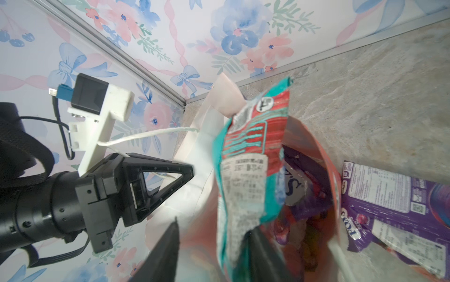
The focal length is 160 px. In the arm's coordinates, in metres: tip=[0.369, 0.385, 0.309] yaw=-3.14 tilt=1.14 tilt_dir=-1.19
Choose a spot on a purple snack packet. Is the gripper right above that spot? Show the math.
Purple snack packet: at (396, 208)
Going straight down, the gripper lands at: (309, 237)
Gap right in the image: about 0.124 m
Gap up in the image: about 0.032 m
Image right, in the arm's axes = (cos(yaw), sin(yaw)) = (cos(-3.14), sin(-3.14)) = (-1.000, -0.002)
Image up, in the arm's axes = (-sin(yaw), cos(yaw)) = (0.002, -1.000)
Move = gap right * image right + gap up * image up = 0.124 * (-1.000, -0.002) + 0.032 * (0.002, -1.000) = (-0.124, -0.032) m
Goal = tip + move = (0.369, 0.385) + (-0.124, -0.032) = (0.245, 0.353) m
Length of the move = sqrt((-0.124)^2 + (-0.032)^2) = 0.128 m
Lined up (within 0.02 m)? 0.128 >= 0.02, so no
